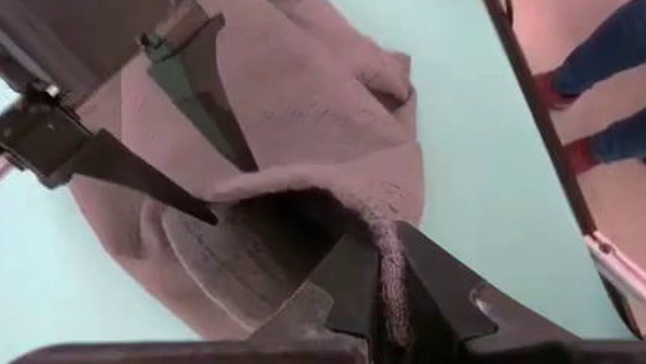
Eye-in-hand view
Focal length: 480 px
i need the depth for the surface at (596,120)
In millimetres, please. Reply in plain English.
From where the picture was taken, the surface at (596,120) is about 1326 mm away.

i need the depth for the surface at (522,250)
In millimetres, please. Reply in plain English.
From where the picture was taken, the surface at (522,250) is about 417 mm away.

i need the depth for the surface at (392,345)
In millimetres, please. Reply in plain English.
From where the picture was taken, the surface at (392,345) is about 88 mm away.

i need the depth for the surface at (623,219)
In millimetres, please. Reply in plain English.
From where the picture was taken, the surface at (623,219) is about 1328 mm away.

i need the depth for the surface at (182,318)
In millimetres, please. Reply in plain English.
From where the picture was taken, the surface at (182,318) is about 370 mm away.

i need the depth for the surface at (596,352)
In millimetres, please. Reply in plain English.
From where the picture was taken, the surface at (596,352) is about 35 mm away.

